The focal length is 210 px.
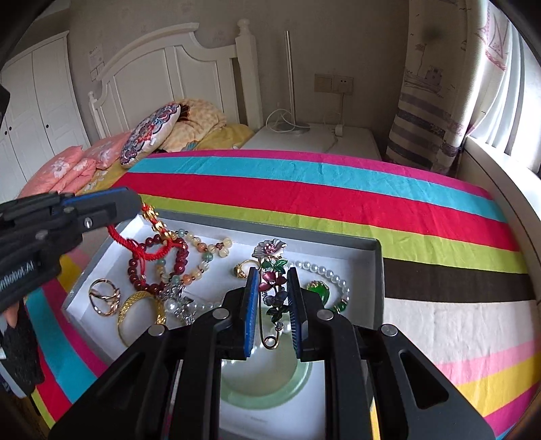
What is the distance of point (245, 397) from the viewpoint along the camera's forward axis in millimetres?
97

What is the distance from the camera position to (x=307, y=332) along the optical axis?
0.074 metres

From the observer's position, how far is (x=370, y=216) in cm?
23.1

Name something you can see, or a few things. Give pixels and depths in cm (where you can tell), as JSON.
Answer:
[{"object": "red cord bracelet", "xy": [148, 244]}, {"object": "striped cloth", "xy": [304, 189], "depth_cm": 27.8}, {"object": "headboard", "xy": [162, 64], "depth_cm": 79.4}, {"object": "pale green bangle", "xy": [266, 382]}, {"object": "white tray", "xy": [377, 288], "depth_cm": 14.0}, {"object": "flower brooch", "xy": [272, 270], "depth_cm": 12.8}]

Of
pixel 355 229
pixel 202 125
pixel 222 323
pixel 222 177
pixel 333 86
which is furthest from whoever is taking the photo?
pixel 202 125

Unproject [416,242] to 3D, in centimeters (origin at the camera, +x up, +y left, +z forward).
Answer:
(-2.1, -16.3, 19.4)

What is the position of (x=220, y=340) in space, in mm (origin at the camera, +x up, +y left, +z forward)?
(-44, 19, 68)

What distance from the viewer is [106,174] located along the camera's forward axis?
847 mm

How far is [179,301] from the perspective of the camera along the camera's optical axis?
5.83 inches

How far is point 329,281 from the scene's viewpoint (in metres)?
0.169

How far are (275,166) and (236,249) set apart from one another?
0.582 ft

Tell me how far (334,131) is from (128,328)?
0.872m

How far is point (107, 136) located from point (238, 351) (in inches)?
80.65

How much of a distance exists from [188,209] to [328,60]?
2.871 feet

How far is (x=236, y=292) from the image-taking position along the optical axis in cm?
9.7

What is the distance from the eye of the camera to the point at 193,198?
0.949 ft

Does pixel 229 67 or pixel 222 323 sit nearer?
pixel 222 323

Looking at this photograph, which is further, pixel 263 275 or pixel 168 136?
pixel 168 136
